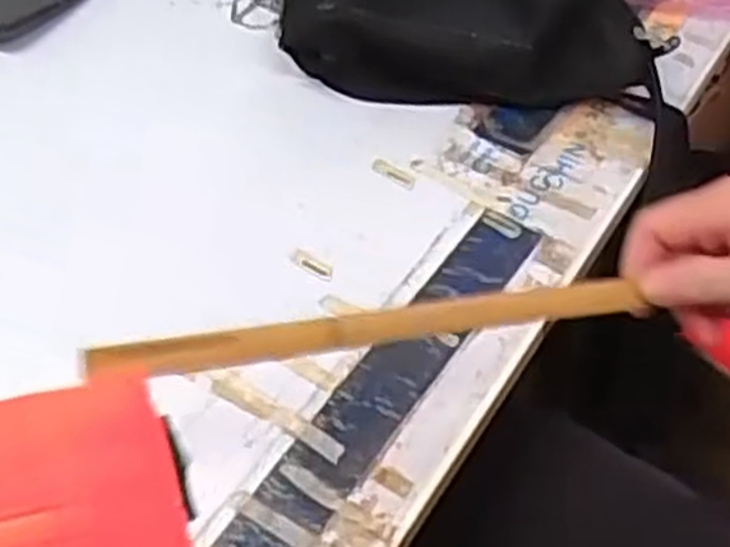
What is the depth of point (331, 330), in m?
0.402
